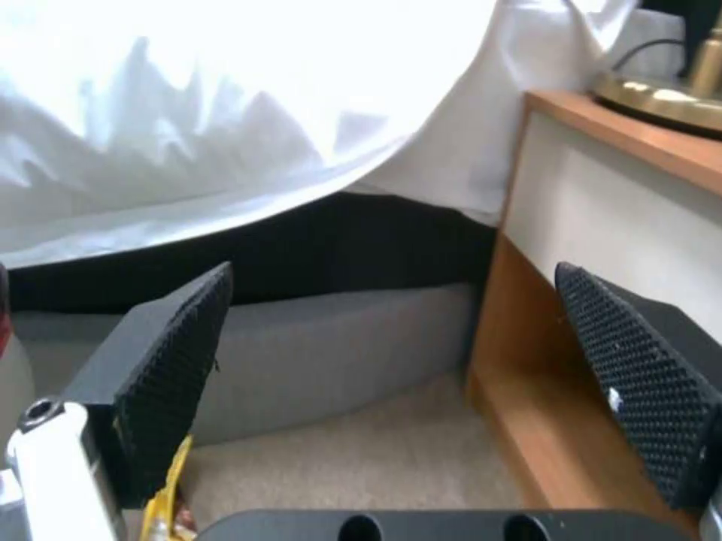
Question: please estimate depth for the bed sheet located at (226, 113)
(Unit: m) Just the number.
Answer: 0.375

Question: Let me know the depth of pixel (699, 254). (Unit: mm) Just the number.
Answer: 324

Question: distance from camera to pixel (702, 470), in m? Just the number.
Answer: 0.071

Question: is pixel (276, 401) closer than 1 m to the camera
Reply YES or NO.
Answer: YES.

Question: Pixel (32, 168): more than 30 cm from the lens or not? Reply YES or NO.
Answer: YES.

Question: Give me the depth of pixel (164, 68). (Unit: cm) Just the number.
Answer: 35.7

